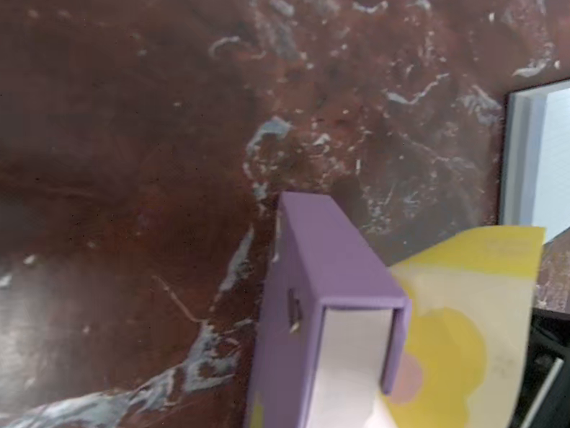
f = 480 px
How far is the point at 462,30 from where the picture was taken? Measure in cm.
I'd estimate 20.1 centimeters.

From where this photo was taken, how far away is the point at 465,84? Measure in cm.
Estimated at 21.2 centimeters.

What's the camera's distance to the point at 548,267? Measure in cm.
Around 31.9 centimeters.

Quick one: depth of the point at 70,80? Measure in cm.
It's 13.3 centimeters away.

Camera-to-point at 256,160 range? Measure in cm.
Close to 16.4 centimeters.

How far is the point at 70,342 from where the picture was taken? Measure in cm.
Looks like 14.9 centimeters.

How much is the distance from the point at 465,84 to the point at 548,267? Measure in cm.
Looks like 17.9 centimeters.

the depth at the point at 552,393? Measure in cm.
13.0 centimeters, roughly.

